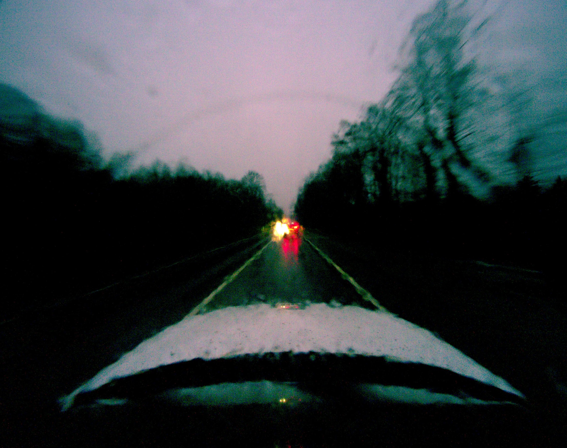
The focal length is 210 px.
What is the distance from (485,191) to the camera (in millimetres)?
12875

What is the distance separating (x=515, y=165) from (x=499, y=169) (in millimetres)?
2493

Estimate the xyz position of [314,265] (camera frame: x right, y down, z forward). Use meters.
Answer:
(0.98, 1.53, 7.66)

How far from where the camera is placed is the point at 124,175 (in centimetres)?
2213

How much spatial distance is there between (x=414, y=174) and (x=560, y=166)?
7616mm

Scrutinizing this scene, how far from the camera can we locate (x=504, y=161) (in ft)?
42.3

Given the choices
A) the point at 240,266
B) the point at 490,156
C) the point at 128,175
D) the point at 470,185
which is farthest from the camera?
the point at 128,175

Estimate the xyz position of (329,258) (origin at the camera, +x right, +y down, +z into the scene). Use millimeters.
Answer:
(1814, 1528, 9148)

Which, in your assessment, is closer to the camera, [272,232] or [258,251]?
[258,251]

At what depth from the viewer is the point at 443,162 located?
1370cm

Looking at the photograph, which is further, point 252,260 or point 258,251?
point 258,251

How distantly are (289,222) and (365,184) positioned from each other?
40.2 feet

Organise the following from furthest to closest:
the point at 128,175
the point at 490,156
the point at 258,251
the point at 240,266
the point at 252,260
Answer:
the point at 128,175, the point at 490,156, the point at 258,251, the point at 252,260, the point at 240,266

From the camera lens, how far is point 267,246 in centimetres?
1475

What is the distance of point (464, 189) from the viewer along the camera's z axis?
1271 centimetres

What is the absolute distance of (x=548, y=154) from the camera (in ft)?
43.7

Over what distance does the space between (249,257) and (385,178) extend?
20238 millimetres

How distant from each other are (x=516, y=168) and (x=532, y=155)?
1063mm

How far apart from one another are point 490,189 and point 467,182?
162cm

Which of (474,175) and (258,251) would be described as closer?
(258,251)

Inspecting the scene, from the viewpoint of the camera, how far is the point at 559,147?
1302cm

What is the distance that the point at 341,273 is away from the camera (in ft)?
21.7

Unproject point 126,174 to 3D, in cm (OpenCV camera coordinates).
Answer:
(-1673, -490, 2198)
